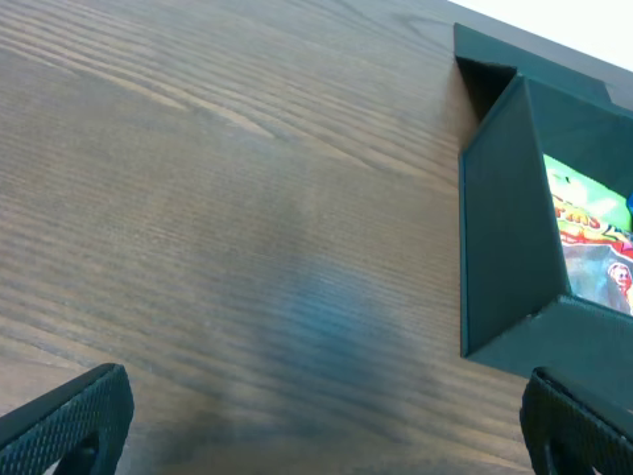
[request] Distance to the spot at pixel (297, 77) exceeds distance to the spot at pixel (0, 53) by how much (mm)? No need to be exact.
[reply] 72 mm
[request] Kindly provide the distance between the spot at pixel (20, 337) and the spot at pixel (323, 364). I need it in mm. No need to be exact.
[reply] 138 mm
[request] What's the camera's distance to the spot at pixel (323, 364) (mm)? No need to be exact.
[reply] 216 mm
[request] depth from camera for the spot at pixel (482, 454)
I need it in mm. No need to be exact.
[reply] 211 mm
